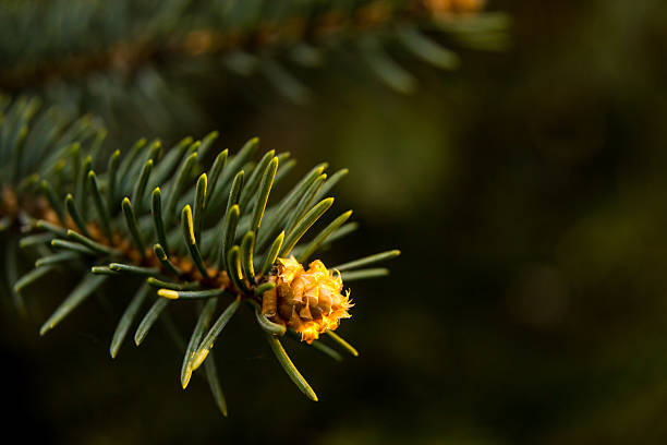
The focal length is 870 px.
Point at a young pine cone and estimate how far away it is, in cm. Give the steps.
Pixel: (305, 298)
Edges: (268, 279), (349, 315)
Size in the image = sqrt((349 - 268)^2 + (315 - 279)^2) = 89 px
True size: about 1.2 cm
Depth = focal length * true size / size in the image = 870 * 1.2 / 89 = 11.7 cm
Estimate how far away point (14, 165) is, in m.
0.150
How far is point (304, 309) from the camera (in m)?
0.117
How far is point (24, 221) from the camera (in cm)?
14.6
